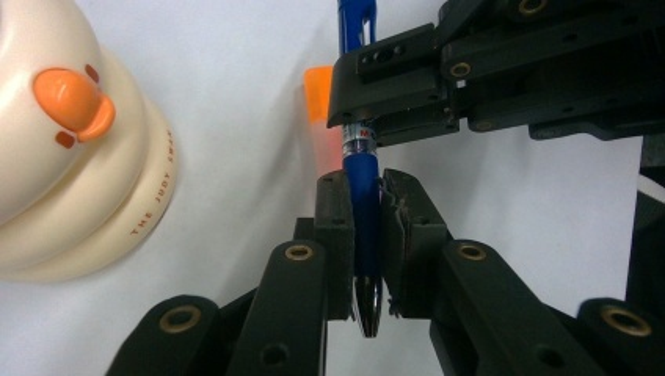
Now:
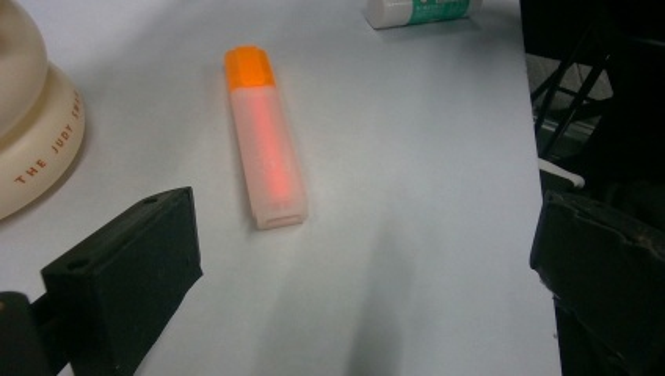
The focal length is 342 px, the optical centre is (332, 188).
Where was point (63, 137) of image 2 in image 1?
[163, 186]
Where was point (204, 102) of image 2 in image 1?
[282, 125]
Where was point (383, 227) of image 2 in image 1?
hidden
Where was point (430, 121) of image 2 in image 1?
[516, 152]
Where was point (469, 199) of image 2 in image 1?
[546, 252]
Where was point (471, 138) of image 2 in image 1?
[559, 176]
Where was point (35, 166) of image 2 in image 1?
[144, 218]
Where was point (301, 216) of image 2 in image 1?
hidden
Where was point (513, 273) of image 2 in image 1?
hidden
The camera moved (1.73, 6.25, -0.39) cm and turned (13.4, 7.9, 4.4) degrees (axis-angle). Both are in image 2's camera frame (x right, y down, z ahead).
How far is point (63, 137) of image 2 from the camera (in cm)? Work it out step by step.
Same point in image 1: (163, 186)
Lens distortion: small
Corrected for the turn = (163, 186) rotated by (-13.4, -7.9, -4.4) degrees = (96, 288)
Parallax in y = 288 - 137 = 151 px
Pixels from centre = 288 - 188 = 100 px
Depth = (focal length · move down - pixels from centre · move ahead) / parallax = (342 · 6.25 - 100 · (-0.39)) / 151 = (2137.5 - (-39)) / 151 = 2176.5 / 151 = 14.4 cm
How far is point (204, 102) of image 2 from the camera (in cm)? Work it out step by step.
Same point in image 1: (282, 125)
Lens distortion: small
Corrected for the turn = (282, 125) rotated by (-13.4, -7.9, -4.4) degrees = (232, 211)
Parallax in y = 211 - 102 = 109 px
Pixels from centre = 211 - 188 = 23 px
Depth = (focal length · move down - pixels from centre · move ahead) / parallax = (342 · 6.25 - 23 · (-0.39)) / 109 = (2137.5 - (-8.97)) / 109 = 2146.47 / 109 = 19.7 cm
